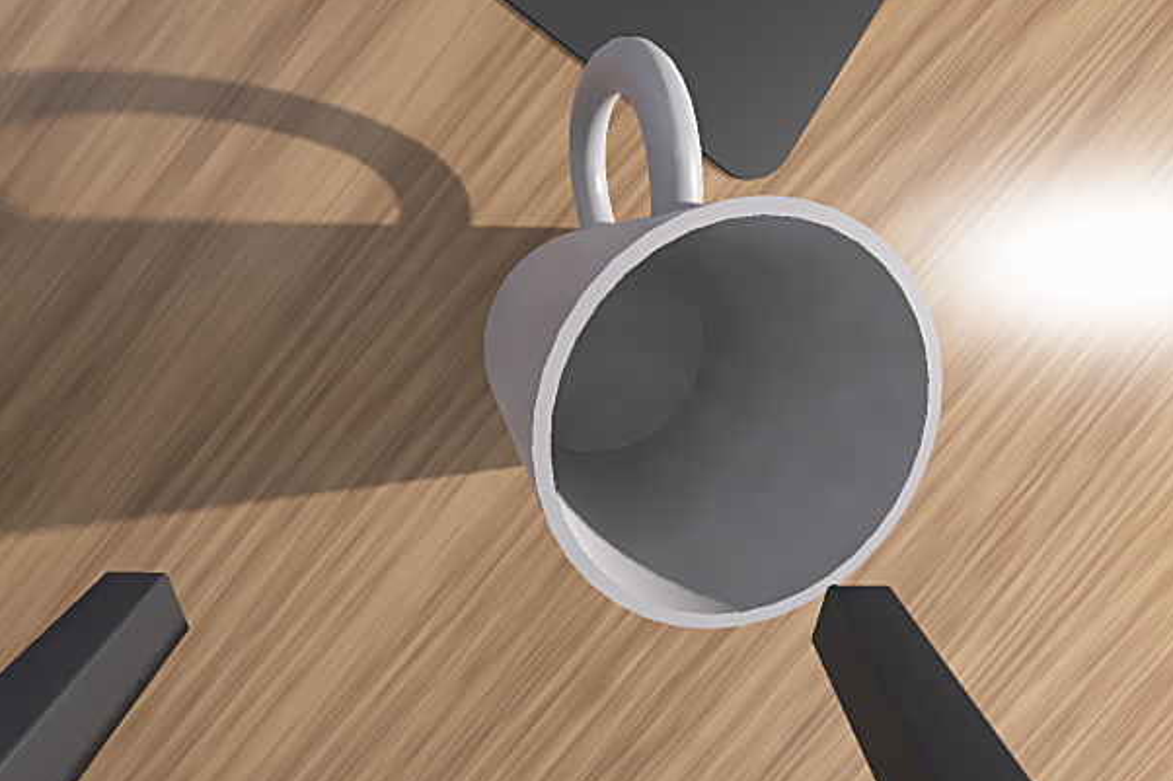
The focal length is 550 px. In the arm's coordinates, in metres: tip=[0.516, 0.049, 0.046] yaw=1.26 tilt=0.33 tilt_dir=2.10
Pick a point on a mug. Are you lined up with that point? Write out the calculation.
Mug: at (710, 376)
Spot straight below the gripper: (464, 419)
Offset right in the image ≈ 0.082 m
Offset up in the image ≈ 0.015 m
Image right, in the arm's axes = (cos(yaw), sin(yaw)) = (cos(1.26), sin(1.26)) = (0.306, 0.952)
Image up, in the arm's axes = (-sin(yaw), cos(yaw)) = (-0.952, 0.306)
Move = offset right * image right + offset up * image up = 0.082 * (0.306, 0.952) + 0.015 * (-0.952, 0.306) = (0.011, 0.083) m
Goal = tip + move = (0.516, 0.049) + (0.011, 0.083) = (0.527, 0.132) m
Distance to move = sqrt(0.011^2 + 0.083^2) = 0.084 m
Lined up (within 0.02 m)? 0.084 >= 0.02, so no
